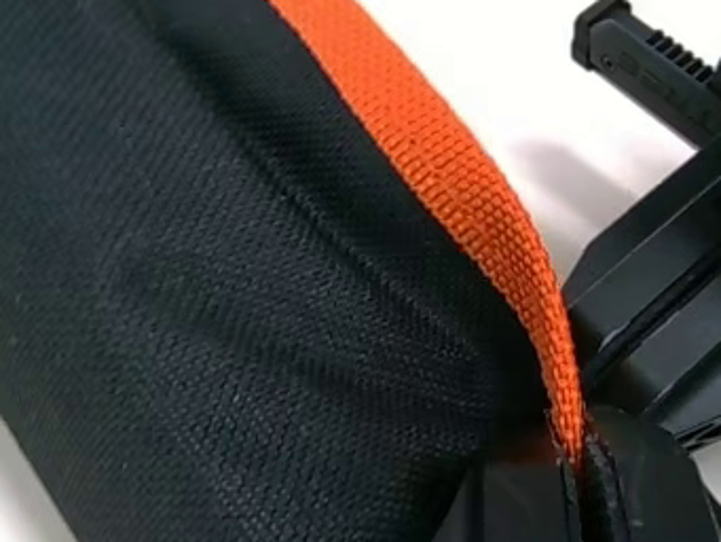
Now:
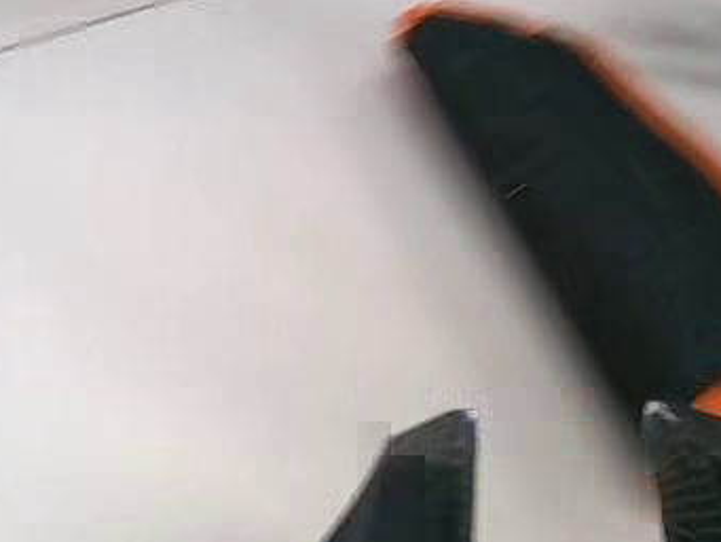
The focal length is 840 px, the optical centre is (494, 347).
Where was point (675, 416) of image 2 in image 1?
on the gripper
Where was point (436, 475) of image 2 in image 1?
on the gripper
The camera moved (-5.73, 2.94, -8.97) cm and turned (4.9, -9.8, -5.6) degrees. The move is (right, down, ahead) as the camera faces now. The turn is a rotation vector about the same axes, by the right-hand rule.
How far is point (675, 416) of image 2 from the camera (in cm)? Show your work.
Same point in image 1: it moves with the camera, so can't triangulate
Depth by eye: about 9.4 cm
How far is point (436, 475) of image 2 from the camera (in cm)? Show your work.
Same point in image 1: it moves with the camera, so can't triangulate
Depth by eye: about 7.5 cm
